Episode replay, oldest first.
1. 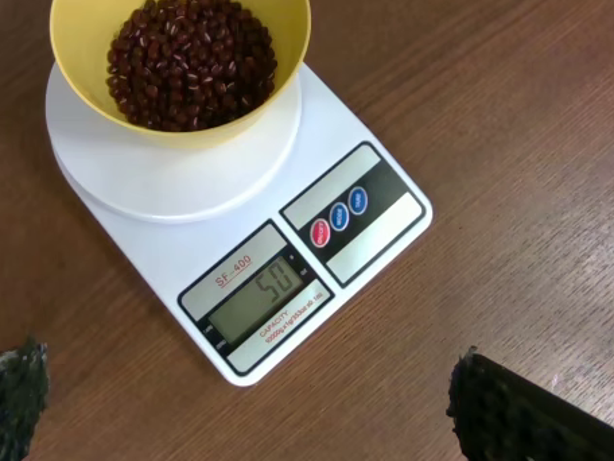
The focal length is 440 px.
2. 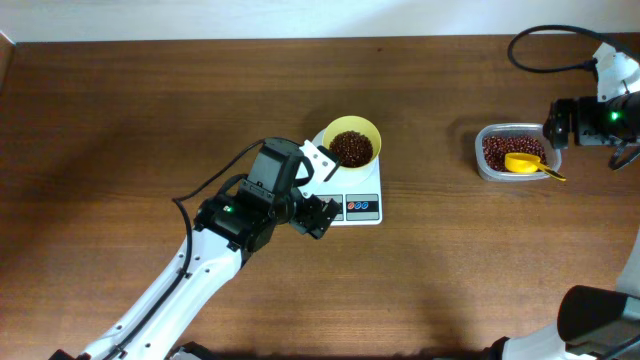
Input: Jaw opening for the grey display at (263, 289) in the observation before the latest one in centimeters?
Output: 2.2 centimetres
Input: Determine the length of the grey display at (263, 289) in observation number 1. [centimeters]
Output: 5.1 centimetres
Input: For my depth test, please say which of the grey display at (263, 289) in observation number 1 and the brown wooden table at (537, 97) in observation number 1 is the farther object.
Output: The brown wooden table
